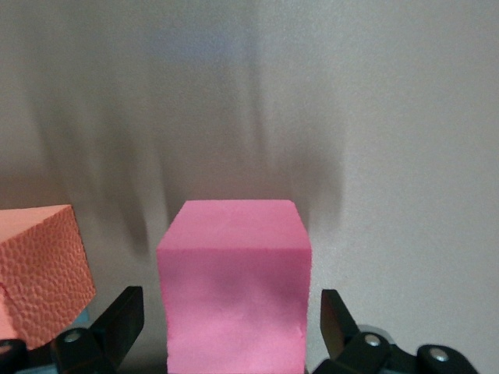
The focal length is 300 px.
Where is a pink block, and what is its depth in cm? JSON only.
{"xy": [235, 257], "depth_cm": 10.9}
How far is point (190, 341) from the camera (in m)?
0.118
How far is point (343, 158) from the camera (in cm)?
16.1
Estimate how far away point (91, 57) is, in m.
0.148
